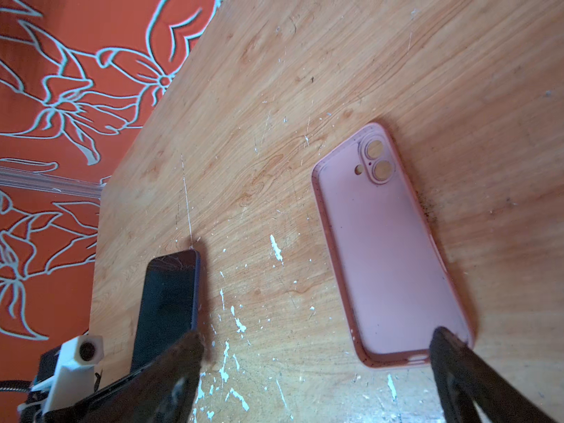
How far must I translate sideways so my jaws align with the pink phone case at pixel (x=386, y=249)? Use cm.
right by 5.0
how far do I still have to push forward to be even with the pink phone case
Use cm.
7.2
